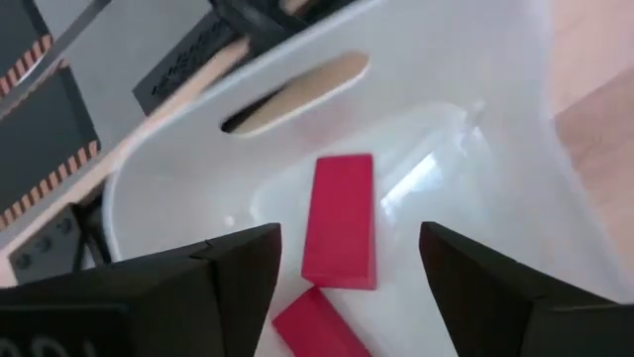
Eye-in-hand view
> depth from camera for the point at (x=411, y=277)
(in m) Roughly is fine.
about 0.15 metres
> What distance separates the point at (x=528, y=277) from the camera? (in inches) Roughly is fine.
about 3 inches
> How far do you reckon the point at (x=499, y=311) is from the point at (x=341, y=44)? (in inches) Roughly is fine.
about 3 inches
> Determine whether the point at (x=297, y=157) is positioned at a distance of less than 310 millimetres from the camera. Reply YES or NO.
YES
